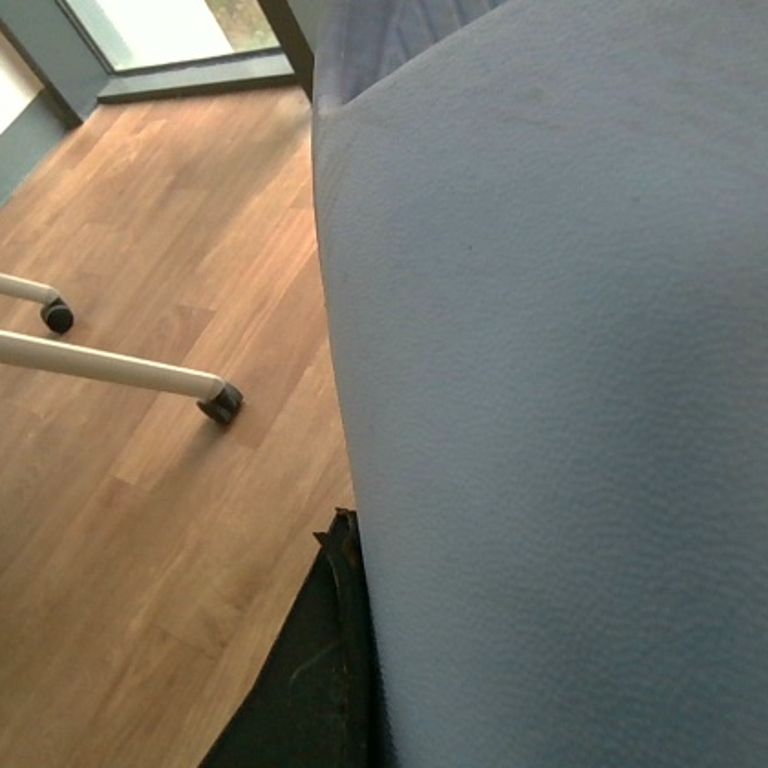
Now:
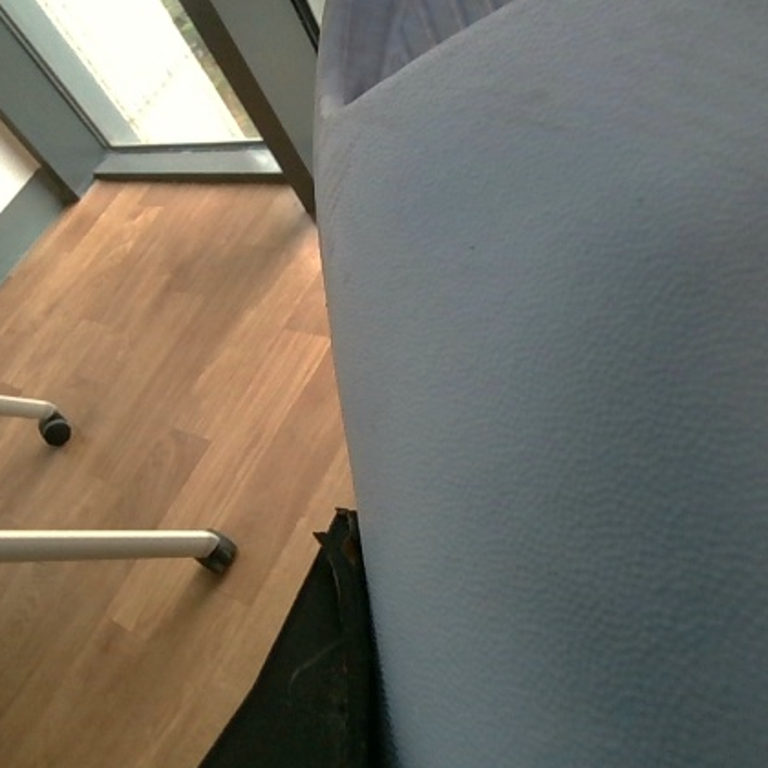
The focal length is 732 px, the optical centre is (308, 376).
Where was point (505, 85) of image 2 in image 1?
moved
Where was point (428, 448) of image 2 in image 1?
moved
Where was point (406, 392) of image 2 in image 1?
moved
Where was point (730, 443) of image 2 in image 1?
moved
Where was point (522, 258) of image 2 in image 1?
moved
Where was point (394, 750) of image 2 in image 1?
on the gripper
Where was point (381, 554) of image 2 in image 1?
on the gripper
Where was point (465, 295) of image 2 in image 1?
moved
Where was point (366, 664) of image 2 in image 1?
on the gripper
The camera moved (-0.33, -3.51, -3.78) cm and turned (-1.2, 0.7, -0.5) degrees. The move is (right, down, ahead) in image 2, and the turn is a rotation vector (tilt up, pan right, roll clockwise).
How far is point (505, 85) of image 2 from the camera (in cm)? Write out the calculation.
In image 1: it moved, so can't triangulate
Depth ≈ 6.8 cm
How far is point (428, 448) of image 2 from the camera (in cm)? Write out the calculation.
In image 1: it moved, so can't triangulate
Depth ≈ 7.2 cm
